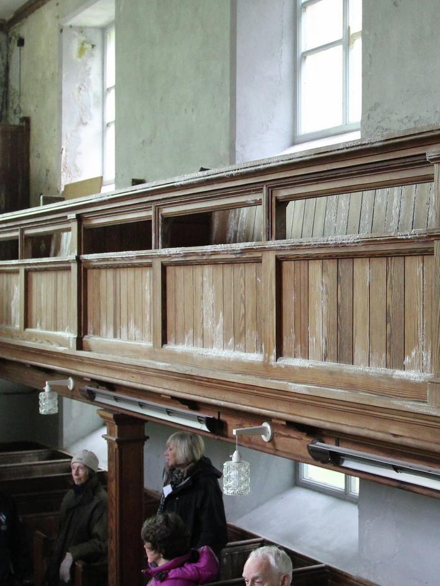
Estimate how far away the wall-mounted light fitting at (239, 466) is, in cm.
454.7
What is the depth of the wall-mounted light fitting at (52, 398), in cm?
733.2
